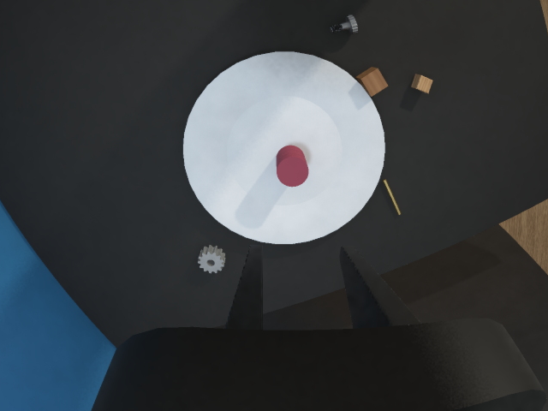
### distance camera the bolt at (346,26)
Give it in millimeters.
About 350 millimeters

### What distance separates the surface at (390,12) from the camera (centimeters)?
About 35 centimeters

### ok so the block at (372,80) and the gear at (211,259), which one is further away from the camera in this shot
The gear

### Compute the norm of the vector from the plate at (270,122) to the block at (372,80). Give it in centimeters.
About 14 centimeters

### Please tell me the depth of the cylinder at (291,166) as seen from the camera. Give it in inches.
About 15 inches

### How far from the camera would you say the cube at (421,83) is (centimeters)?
About 38 centimeters

